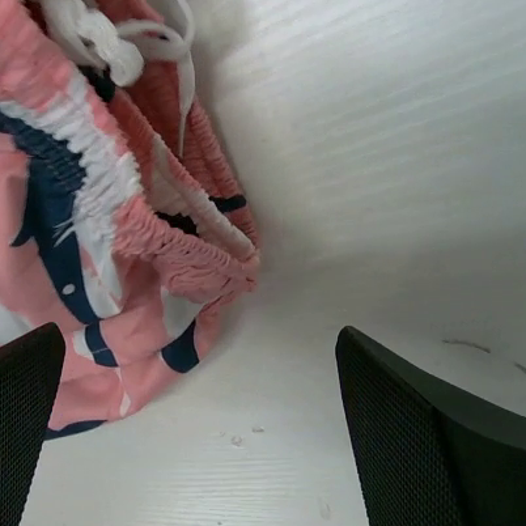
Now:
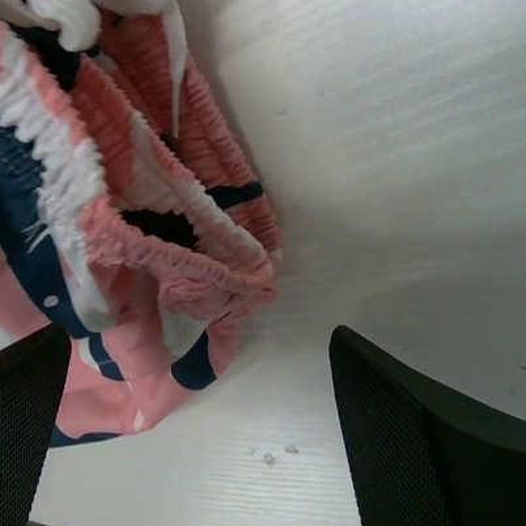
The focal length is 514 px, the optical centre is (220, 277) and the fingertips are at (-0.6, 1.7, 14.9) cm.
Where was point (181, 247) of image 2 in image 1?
[196, 238]
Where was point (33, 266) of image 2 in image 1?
[58, 257]
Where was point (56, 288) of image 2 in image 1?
[74, 278]
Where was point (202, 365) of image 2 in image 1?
[187, 350]
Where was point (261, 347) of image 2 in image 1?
[235, 335]
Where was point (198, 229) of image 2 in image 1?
[200, 228]
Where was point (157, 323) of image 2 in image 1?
[158, 309]
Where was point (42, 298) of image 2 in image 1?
[62, 286]
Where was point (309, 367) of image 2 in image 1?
[277, 350]
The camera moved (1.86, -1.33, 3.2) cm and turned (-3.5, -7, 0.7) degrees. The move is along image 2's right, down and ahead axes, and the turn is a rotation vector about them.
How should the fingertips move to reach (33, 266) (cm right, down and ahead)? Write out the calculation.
In image 1: (58, 257)
Lens distortion: small
With the camera's turn undone = (58, 257) rotated by (3.5, 7, -0.7) degrees = (124, 228)
Disparity in x = 124 - 33 = 91 px
Pixels from centre = 124 - 220 = -96 px
Depth = (focal length * move right - pixels from centre * move ahead) / disparity = (514 * 1.86 - (-96) * 3.2) / 91 = (956.04 - (-307.2)) / 91 = 1263.24 / 91 = 13.9 cm
Right of the camera = (x - centre x) * depth / focal length = (33 - 220) * 13.9 / 514 = -5.1 cm
Down from the camera = (y - centre y) * depth / focal length = (266 - 277) * 13.9 / 514 = -0.3 cm
From the fingertips = (right, down, depth) - fingertips = (-5.1, -0.3, 13.9) - (-0.6, 1.7, 14.9) = (-4.5, -2.0, -1.0) cm
Between the fingers? no
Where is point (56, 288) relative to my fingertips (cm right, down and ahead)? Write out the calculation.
In image 1: (74, 278)
Lens distortion: small
With the camera's turn undone = (74, 278) rotated by (3.5, 7, -0.7) degrees = (140, 248)
Disparity in x = 140 - 56 = 84 px
Pixels from centre = 140 - 220 = -80 px
Depth = (focal length * move right - pixels from centre * move ahead) / disparity = (514 * 1.86 - (-80) * 3.2) / 84 = (956.04 - (-256)) / 84 = 1212.04 / 84 = 14.4 cm
Right of the camera = (x - centre x) * depth / focal length = (56 - 220) * 14.4 / 514 = -4.6 cm
Down from the camera = (y - centre y) * depth / focal length = (288 - 277) * 14.4 / 514 = 0.3 cm
From the fingertips = (right, down, depth) - fingertips = (-4.6, 0.3, 14.4) - (-0.6, 1.7, 14.9) = (-4.0, -1.4, -0.5) cm
Between the fingers? maybe
